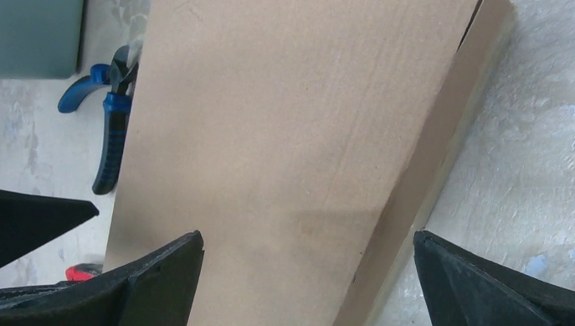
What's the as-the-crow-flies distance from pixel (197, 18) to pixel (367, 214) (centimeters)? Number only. 13.3
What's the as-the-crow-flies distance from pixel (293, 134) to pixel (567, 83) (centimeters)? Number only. 12.2
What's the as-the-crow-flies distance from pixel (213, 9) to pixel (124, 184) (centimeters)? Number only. 13.4
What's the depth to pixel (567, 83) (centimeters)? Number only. 14.9
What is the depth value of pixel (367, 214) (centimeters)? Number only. 14.3
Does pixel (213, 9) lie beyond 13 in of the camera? No
